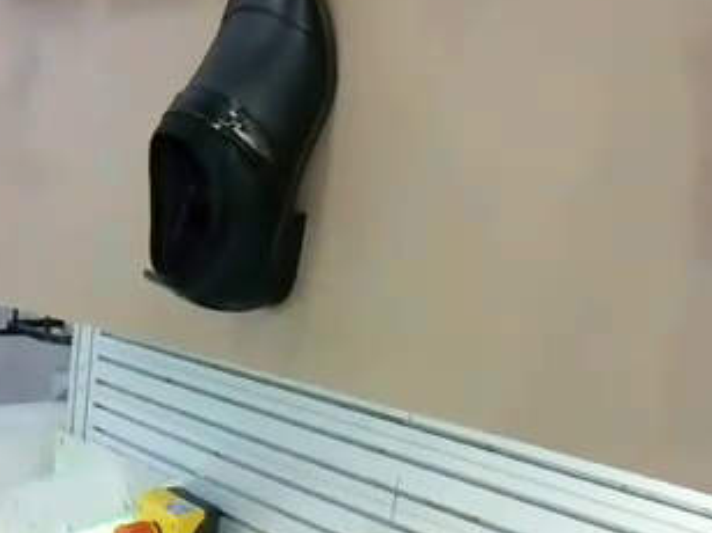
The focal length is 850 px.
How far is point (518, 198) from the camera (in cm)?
46.4
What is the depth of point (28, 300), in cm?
87.2
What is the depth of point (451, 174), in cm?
49.7
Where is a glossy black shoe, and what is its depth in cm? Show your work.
Location: (233, 140)
Endpoints: (170, 106), (316, 136)
Apparent span = √((316 − 170)² + (136 − 106)²) = 149 px
Real span ≈ 10.0 cm
Distance from the camera = focal length × real span / apparent span = 850 × 10.0 / 149 = 57.0 cm
